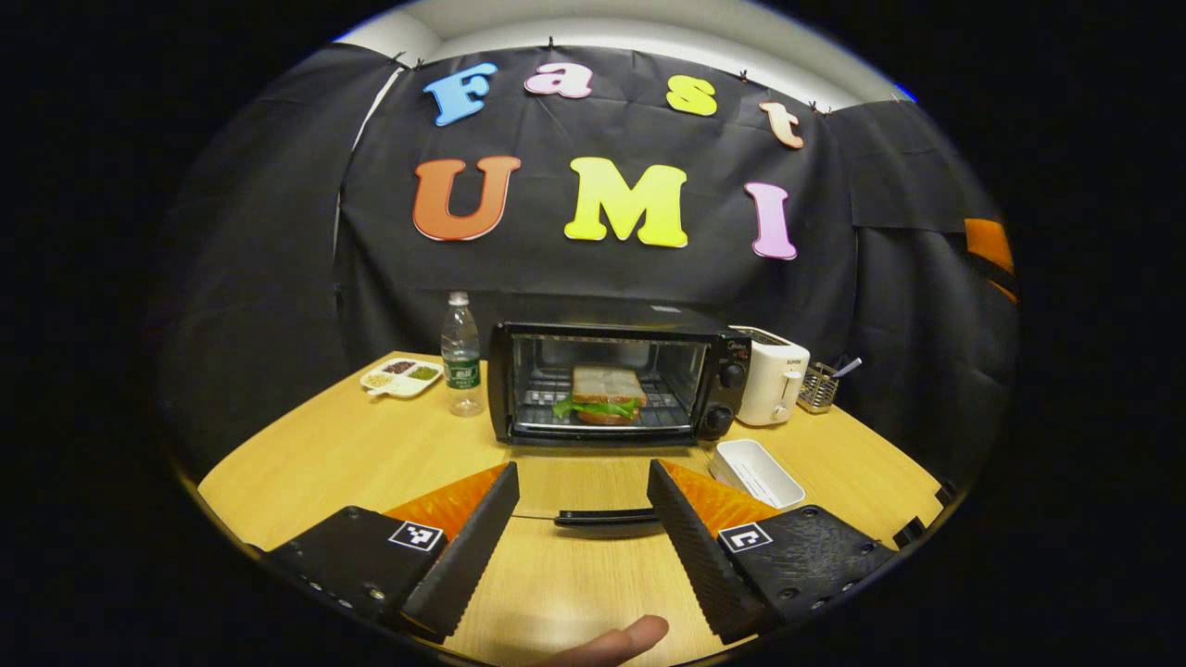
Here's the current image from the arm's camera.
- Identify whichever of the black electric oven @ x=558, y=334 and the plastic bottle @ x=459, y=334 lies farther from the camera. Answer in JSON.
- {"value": "plastic bottle"}
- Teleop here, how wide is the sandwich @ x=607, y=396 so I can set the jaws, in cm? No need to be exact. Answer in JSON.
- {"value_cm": 10}
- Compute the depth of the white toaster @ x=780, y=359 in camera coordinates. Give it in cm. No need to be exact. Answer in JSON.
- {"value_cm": 39}
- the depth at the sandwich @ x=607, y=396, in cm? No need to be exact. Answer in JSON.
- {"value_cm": 38}
